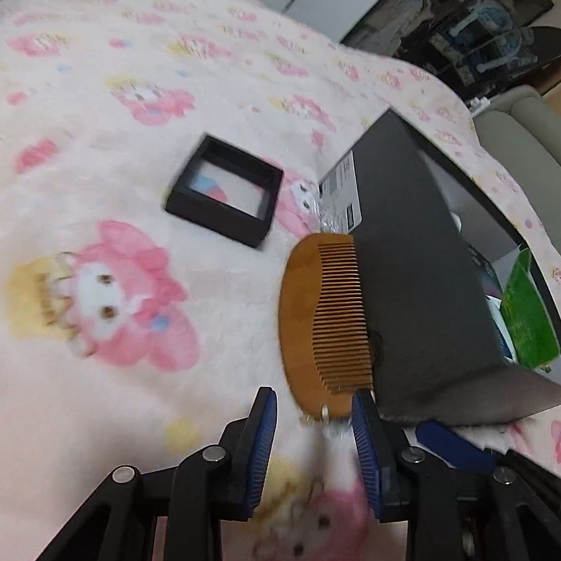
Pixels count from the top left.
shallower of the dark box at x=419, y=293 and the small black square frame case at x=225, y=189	the dark box
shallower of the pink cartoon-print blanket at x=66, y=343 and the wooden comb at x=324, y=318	the pink cartoon-print blanket
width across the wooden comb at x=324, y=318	2.0 in
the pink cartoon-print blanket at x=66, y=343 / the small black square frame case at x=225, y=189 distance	5.7 in
